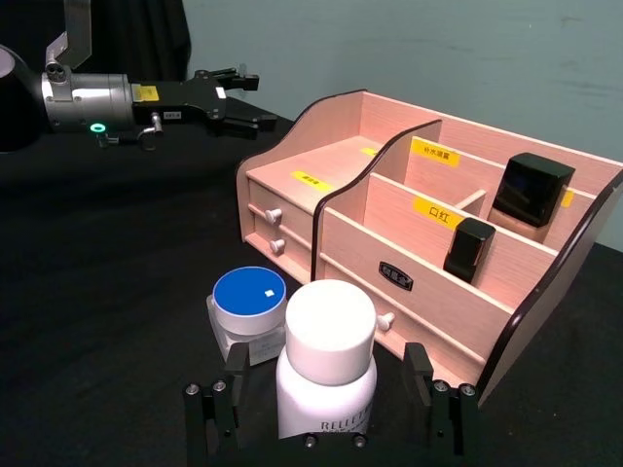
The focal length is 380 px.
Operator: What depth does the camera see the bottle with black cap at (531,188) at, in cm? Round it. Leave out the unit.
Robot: 26
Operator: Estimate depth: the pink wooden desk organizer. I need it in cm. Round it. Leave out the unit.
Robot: 35
